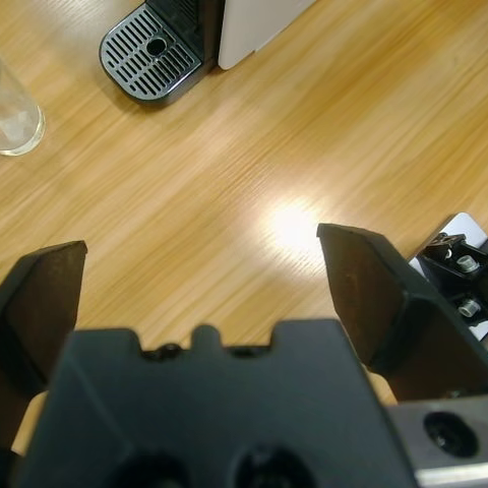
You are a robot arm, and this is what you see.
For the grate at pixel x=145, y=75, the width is 8.3 cm.
